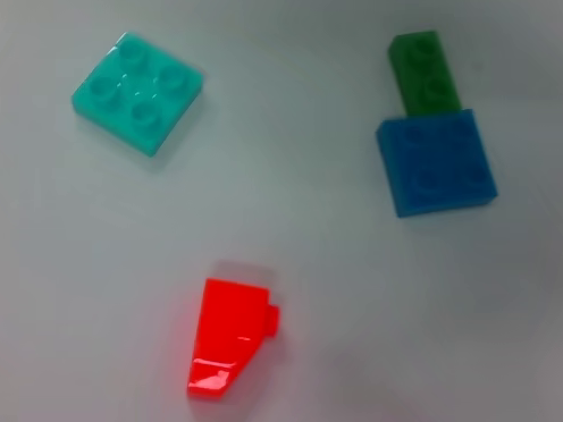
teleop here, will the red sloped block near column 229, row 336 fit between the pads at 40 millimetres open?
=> Yes.
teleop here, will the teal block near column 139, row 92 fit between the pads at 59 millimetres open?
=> Yes.
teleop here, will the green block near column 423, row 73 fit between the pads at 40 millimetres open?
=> Yes.
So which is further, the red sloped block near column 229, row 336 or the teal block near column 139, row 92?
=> The teal block.
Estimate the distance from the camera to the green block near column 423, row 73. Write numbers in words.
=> Two hundred thirty-five millimetres.
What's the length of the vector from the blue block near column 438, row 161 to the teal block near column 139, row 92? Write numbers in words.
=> One hundred millimetres.
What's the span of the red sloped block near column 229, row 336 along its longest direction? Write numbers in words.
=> Thirty millimetres.
